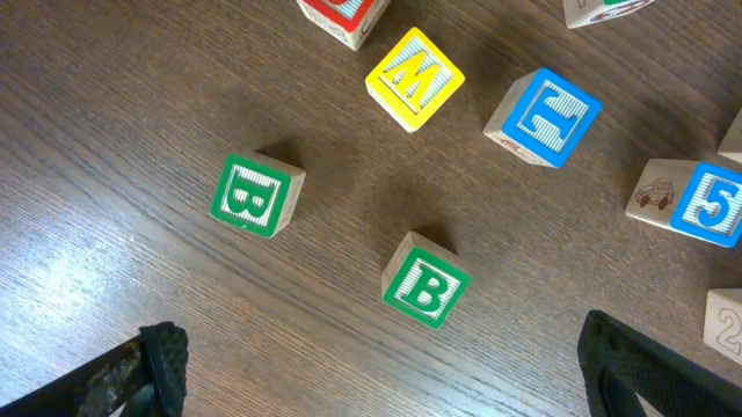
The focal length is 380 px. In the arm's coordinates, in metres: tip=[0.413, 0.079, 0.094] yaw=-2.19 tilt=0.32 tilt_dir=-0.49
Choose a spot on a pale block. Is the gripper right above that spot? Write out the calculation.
Pale block: pixel (722, 328)
Spot straight below the gripper: (377, 246)
Error right in the picture ≈ 0.172 m
Error up in the picture ≈ -0.036 m
Picture right, in the arm's axes = (cos(yaw), sin(yaw)) = (cos(-2.19), sin(-2.19)) = (-0.580, -0.814)
Picture up, in the arm's axes = (-sin(yaw), cos(yaw)) = (0.814, -0.580)
Move = error right × picture right + error up × picture up = 0.172 × (-0.580, -0.814) + (-0.036) × (0.814, -0.580) = (-0.129, -0.119) m
Goal = tip + move = (0.413, 0.079) + (-0.129, -0.119) = (0.284, -0.040) m
Length of the move = √((-0.129)² + (-0.119)²) = 0.176 m
Lined up (within 0.02 m)? 0.176 ≥ 0.02, so no
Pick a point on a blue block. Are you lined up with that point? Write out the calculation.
Blue block: pixel (707, 216)
Spot straight below the gripper: (377, 246)
Error right in the picture ≈ 0.139 m
Error up in the picture ≈ 0.024 m
Picture right, in the arm's axes = (cos(yaw), sin(yaw)) = (cos(-2.19), sin(-2.19)) = (-0.580, -0.814)
Picture up, in the arm's axes = (-sin(yaw), cos(yaw)) = (0.814, -0.580)
Move = error right × picture right + error up × picture up = 0.139 × (-0.580, -0.814) + 0.024 × (0.814, -0.580) = (-0.061, -0.127) m
Goal = tip + move = (0.413, 0.079) + (-0.061, -0.127) = (0.352, -0.048) m
Length of the move = √((-0.061)² + (-0.127)²) = 0.141 m
Lined up (within 0.02 m)? 0.141 ≥ 0.02, so no
